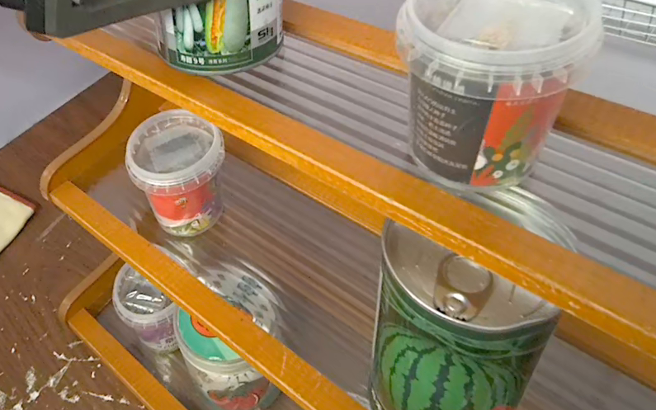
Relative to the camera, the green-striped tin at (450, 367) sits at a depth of 24 cm.
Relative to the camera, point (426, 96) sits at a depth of 22 cm.
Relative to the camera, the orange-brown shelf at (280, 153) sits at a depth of 26 cm.
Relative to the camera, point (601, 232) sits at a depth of 24 cm.
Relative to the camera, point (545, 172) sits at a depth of 26 cm.
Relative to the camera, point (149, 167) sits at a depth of 36 cm.
